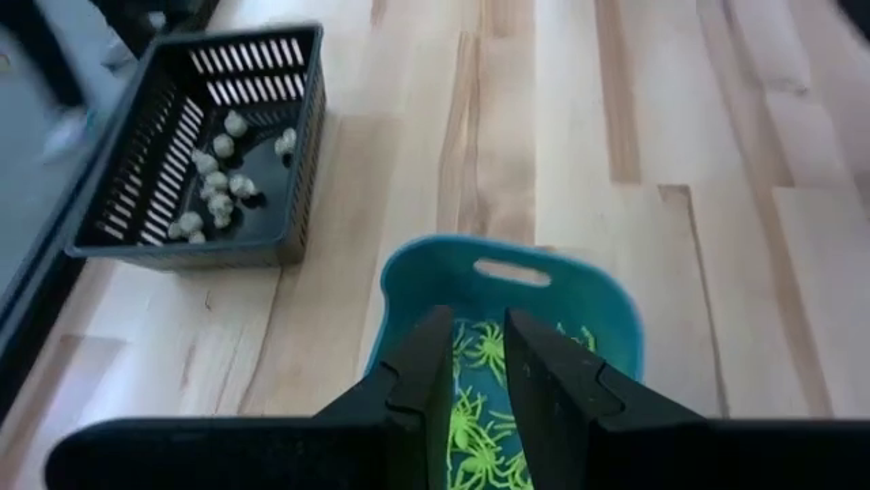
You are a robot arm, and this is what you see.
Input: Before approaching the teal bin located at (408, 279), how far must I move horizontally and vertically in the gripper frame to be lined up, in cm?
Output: It's 2.4 centimeters left and 2.4 centimeters down in the gripper's frame.
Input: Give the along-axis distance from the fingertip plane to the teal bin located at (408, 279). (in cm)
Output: 8.2 centimeters from the fingertips.
